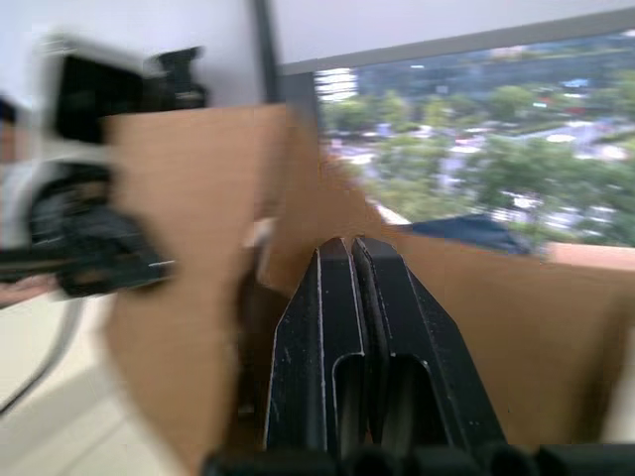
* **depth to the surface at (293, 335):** 66 mm
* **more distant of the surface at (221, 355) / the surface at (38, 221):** The surface at (38, 221)
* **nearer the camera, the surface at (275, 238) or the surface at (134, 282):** The surface at (275, 238)
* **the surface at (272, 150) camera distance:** 92 mm
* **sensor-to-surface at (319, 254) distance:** 83 mm
